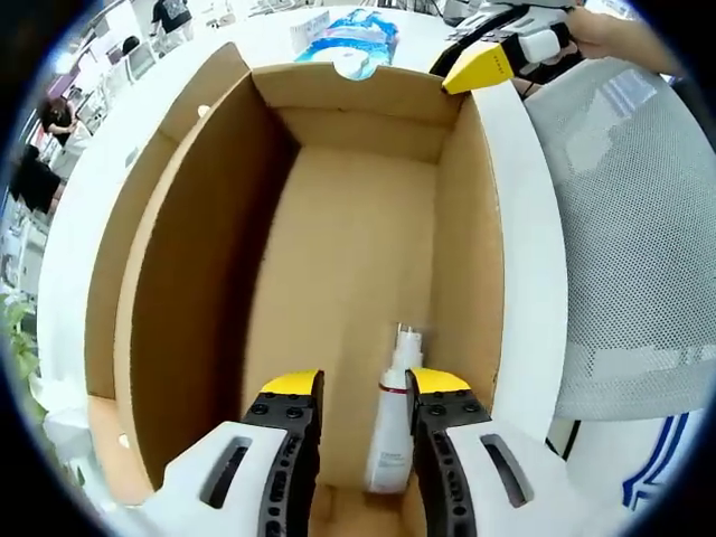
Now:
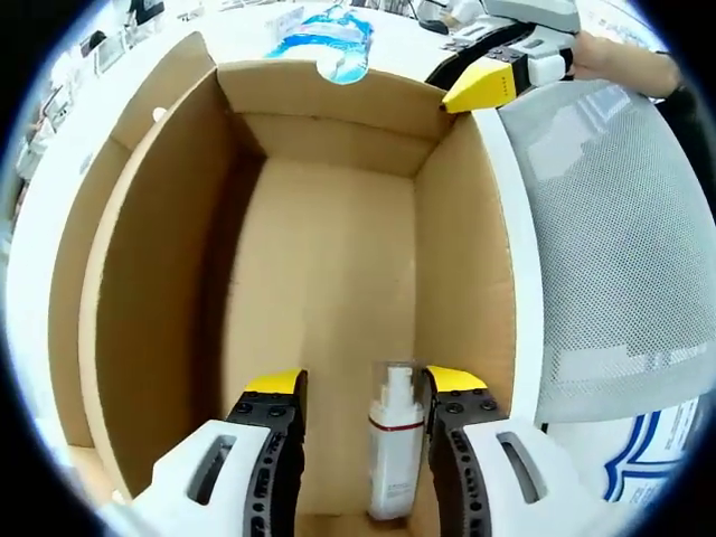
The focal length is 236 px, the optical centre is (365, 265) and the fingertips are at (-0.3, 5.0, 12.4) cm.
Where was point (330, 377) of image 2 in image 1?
[347, 361]
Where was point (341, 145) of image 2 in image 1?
[368, 134]
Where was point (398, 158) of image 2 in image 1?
[419, 144]
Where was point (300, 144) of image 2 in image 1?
[330, 134]
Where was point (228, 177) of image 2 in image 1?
[265, 165]
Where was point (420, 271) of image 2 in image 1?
[435, 253]
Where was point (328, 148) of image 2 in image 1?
[356, 136]
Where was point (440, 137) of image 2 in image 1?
[452, 122]
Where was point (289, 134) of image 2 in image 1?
[320, 125]
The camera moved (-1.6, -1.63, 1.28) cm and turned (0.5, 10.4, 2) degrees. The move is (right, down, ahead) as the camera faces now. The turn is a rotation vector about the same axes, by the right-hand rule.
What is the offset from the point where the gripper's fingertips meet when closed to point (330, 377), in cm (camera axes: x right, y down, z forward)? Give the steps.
In image 1: (347, 361)
Lens distortion: too large to triangulate
Depth by eye ≈ 13.5 cm
Right of the camera ≈ -2.2 cm
Down from the camera ≈ 7.0 cm
Offset = (right, down, depth) − fingertips = (-2.2, 7.0, 13.5) − (-0.3, 5.0, 12.4) = (-1.9, 2.0, 1.1) cm
Is that point where the fingertips would close? no
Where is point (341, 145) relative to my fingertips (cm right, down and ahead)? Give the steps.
In image 1: (368, 134)
Lens distortion: too large to triangulate
Depth by eye ≈ 15.2 cm
Right of the camera ≈ -1.7 cm
Down from the camera ≈ -8.5 cm
Offset = (right, down, depth) − fingertips = (-1.7, -8.5, 15.2) − (-0.3, 5.0, 12.4) = (-1.4, -13.5, 2.8) cm
Is that point where the fingertips would close? no
